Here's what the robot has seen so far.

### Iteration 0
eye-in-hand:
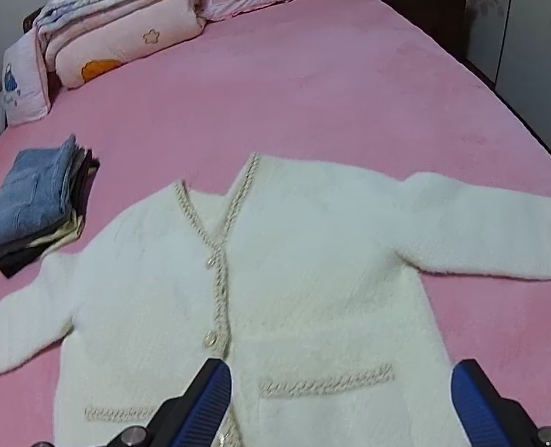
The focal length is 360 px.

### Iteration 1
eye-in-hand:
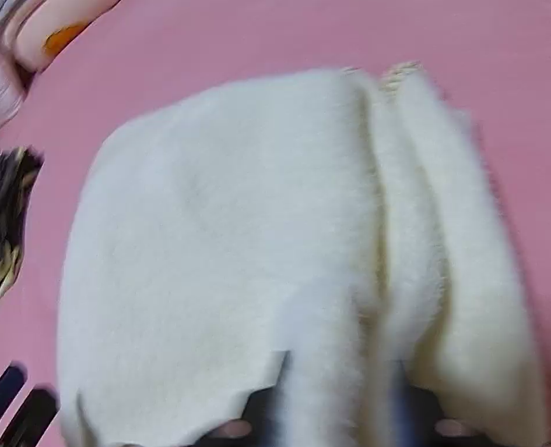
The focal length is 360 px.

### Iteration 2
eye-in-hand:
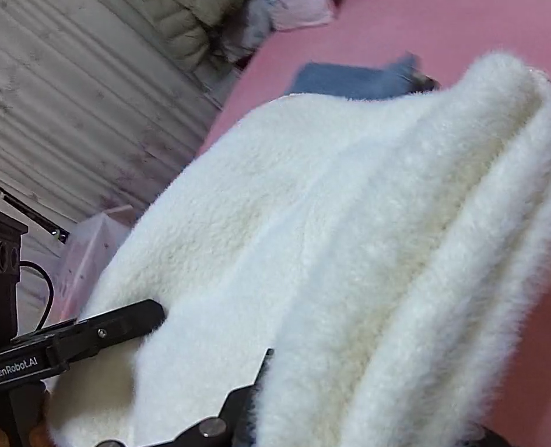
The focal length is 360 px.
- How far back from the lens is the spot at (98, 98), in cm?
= 161.1
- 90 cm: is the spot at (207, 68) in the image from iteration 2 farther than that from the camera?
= yes
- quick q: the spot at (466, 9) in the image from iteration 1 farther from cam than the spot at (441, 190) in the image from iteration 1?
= yes
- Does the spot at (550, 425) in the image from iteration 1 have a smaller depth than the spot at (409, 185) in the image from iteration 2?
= no
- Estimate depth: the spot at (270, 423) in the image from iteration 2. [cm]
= 6.7
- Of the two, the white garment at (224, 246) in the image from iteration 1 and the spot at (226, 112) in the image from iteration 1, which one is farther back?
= spot at (226, 112) in the image from iteration 1
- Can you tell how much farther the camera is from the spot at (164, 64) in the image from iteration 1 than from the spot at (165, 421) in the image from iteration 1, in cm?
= 30.0
